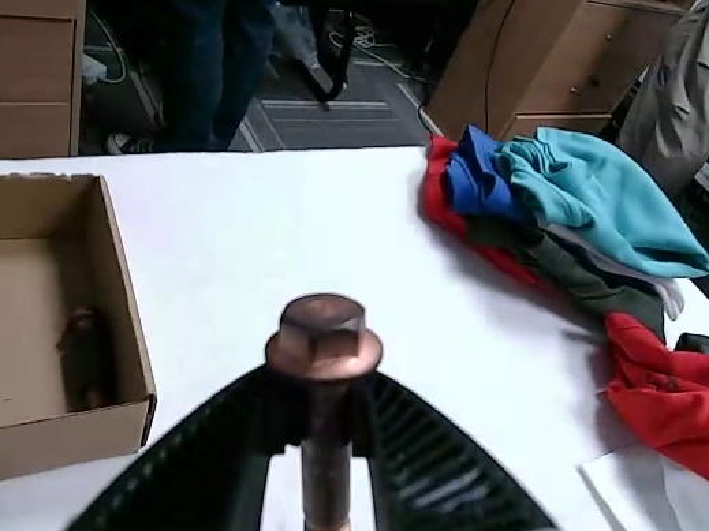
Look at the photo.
[INFO] the surface at <122, 299> distance from viewpoint (millimetres): 322
[INFO] viewer distance to the surface at <678, 511> (millimetres): 383
[INFO] camera depth of the surface at <406, 85> (millimetres): 2532
